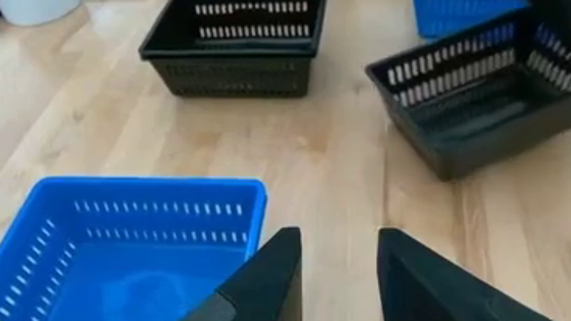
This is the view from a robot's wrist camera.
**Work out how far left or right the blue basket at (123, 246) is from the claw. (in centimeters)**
About 13.0 cm left, I think.

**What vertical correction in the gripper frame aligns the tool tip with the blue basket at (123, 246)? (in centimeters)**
Shift 11.9 cm down.

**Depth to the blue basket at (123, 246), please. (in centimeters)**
That's 35.8 cm.

